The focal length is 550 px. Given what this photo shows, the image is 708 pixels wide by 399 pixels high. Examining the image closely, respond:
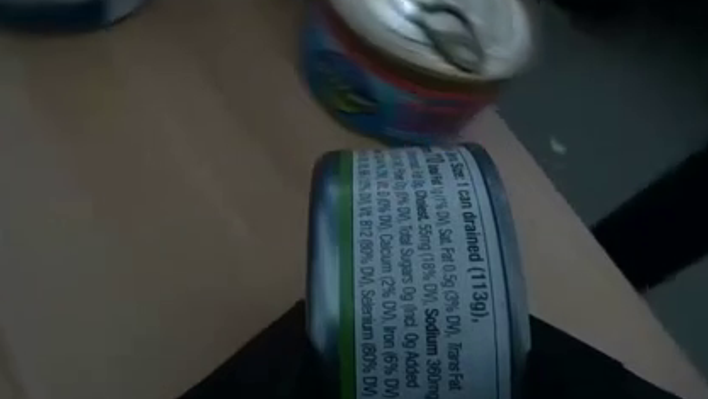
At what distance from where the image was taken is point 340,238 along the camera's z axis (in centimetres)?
8.6

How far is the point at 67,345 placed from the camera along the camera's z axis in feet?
0.46

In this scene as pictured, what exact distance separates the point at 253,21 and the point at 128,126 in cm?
7.2

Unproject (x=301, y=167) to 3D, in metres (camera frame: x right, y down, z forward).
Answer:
(-0.018, -0.011, 0.193)

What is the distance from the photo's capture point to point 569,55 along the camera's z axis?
1.81 m

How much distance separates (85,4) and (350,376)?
0.533ft

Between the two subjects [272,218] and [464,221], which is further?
[272,218]

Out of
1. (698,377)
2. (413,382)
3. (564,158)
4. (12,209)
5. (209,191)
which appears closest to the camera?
(413,382)

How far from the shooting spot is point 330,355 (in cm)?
7.9

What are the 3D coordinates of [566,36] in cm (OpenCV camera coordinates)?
(70.3, -53.9, 185.7)

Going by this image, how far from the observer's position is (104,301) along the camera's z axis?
0.489ft

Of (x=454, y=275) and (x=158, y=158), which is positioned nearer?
(x=454, y=275)

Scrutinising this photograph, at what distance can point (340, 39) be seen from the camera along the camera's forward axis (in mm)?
184

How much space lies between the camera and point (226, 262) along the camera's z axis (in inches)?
6.55

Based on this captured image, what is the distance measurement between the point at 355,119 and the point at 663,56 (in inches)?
84.39

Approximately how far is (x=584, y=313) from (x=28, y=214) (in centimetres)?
18.4

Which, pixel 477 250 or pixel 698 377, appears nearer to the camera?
pixel 477 250

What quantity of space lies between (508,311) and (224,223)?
0.369 ft

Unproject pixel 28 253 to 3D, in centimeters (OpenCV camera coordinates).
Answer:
(-8.9, 1.5, 14.9)

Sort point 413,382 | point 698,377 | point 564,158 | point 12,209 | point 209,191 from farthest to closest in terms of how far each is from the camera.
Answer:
point 564,158, point 698,377, point 209,191, point 12,209, point 413,382

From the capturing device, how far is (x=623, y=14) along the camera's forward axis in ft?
6.71

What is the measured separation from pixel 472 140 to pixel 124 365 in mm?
152

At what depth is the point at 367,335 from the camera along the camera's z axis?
0.258 ft
